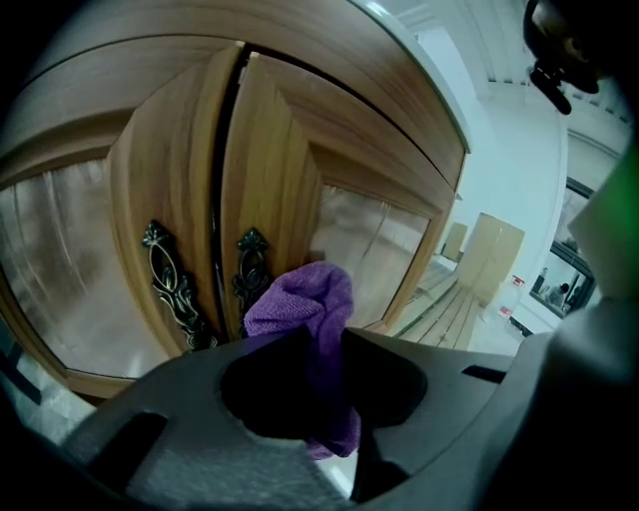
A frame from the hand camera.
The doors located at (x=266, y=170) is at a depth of 0.06 m.
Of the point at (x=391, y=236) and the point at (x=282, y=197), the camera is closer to the point at (x=282, y=197).
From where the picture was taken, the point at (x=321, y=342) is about 0.09 m away.
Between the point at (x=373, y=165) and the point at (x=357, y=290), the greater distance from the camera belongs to the point at (x=357, y=290).
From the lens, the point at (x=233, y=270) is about 0.08 m away.
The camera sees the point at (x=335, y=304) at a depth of 0.10 m.
